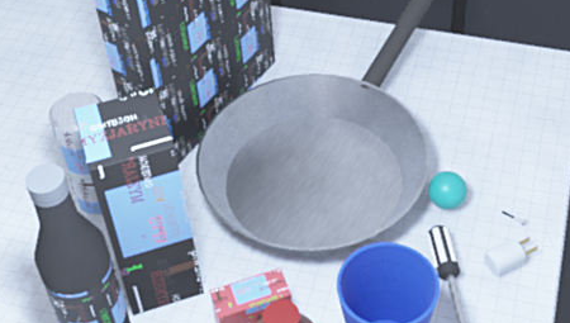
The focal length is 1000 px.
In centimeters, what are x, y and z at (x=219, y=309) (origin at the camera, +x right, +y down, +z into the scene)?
(-5.7, 13.0, 89.0)

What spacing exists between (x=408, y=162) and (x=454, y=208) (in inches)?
2.83

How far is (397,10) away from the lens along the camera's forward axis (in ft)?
7.241

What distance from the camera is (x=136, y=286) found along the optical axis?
0.933 metres

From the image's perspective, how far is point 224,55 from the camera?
3.526ft

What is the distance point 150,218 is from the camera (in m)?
0.870

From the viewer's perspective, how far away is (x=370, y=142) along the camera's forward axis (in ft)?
3.565

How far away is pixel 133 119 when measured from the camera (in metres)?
0.837

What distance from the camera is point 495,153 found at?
1071 mm

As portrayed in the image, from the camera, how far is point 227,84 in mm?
1105

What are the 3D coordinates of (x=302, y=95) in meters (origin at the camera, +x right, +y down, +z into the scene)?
(0.019, -0.073, 1.109)

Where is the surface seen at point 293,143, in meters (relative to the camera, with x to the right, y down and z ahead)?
(0.009, -0.019, 1.092)

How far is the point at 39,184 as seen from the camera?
774 millimetres
